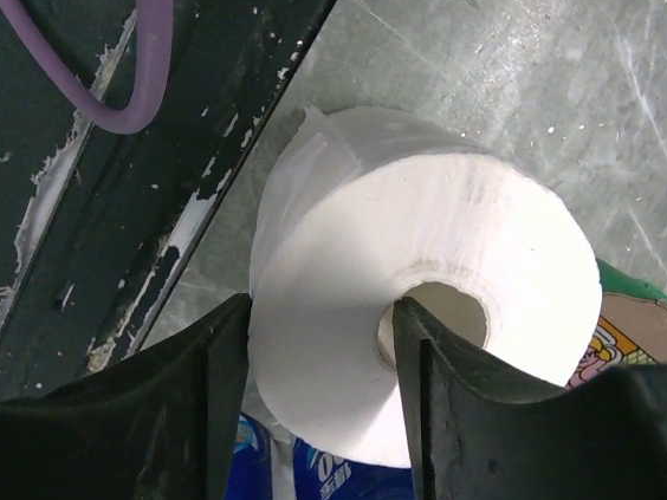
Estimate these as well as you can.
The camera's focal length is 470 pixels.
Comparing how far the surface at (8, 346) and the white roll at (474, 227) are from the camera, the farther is the surface at (8, 346).
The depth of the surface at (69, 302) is 229 mm.
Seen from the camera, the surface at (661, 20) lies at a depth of 207 mm.
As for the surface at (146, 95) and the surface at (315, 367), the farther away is the surface at (315, 367).
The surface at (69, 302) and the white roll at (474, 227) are 200 mm apart.
